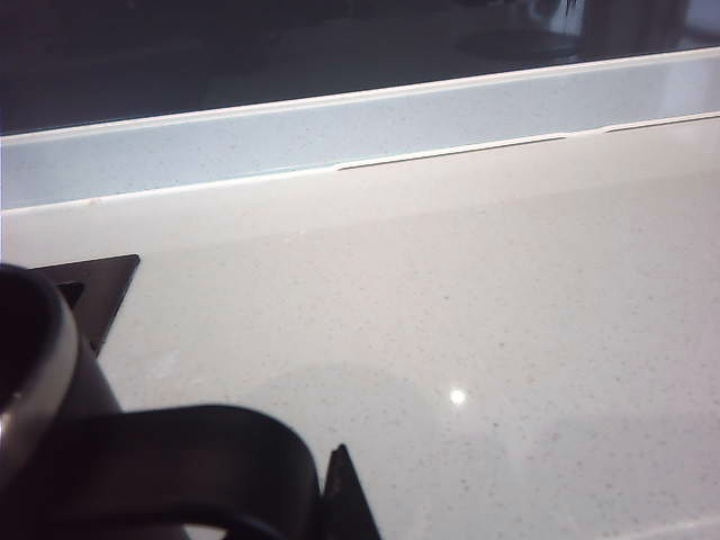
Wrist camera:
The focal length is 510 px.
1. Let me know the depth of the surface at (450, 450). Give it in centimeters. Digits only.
18.9
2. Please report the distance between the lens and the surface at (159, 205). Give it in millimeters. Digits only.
393
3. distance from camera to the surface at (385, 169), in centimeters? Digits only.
42.2
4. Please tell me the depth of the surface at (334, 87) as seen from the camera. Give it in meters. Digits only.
0.411
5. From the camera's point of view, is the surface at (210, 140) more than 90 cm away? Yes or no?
no
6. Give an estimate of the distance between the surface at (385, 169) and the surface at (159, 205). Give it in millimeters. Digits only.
180
